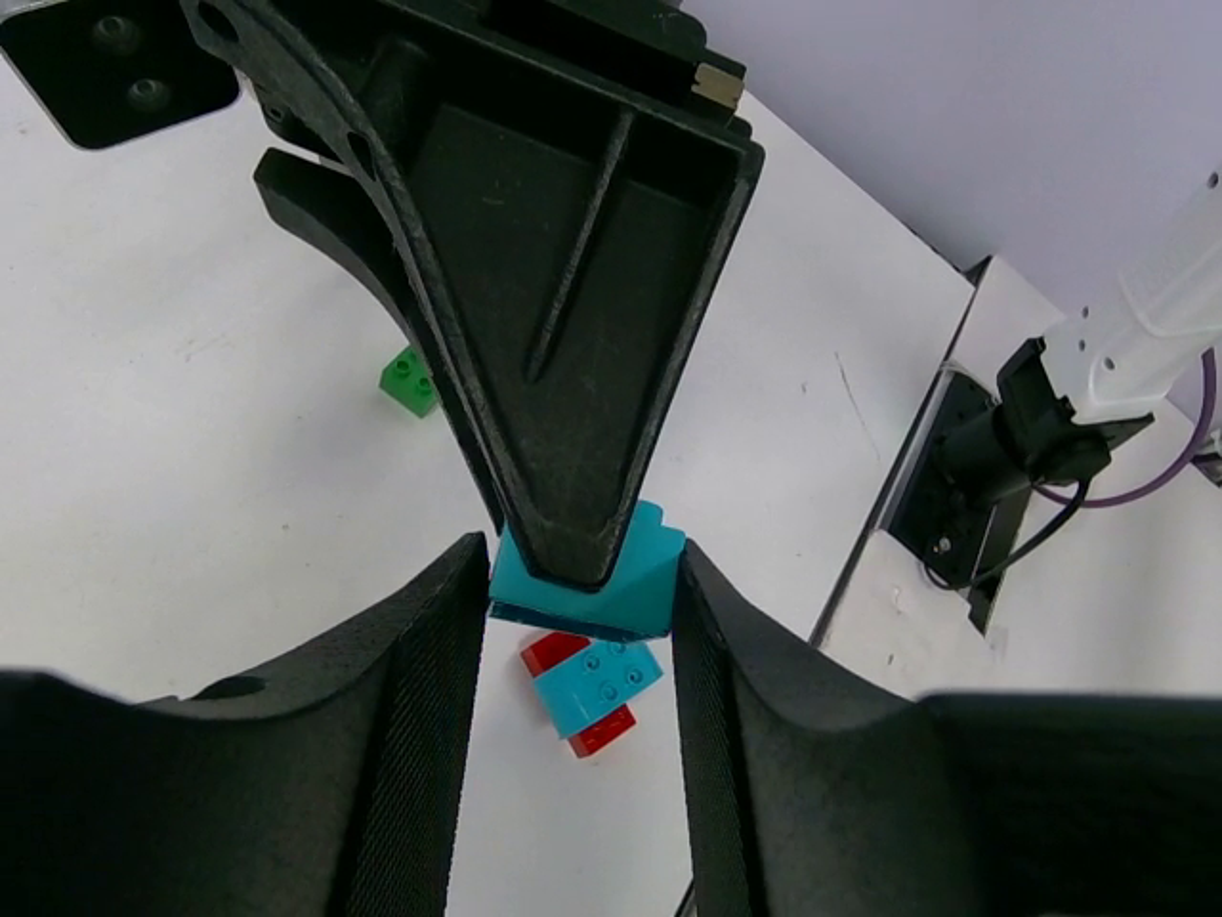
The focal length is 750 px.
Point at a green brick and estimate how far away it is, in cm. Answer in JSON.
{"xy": [405, 381], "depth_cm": 42.7}
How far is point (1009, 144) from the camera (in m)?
0.670
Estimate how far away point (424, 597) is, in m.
0.109
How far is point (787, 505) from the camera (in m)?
0.520
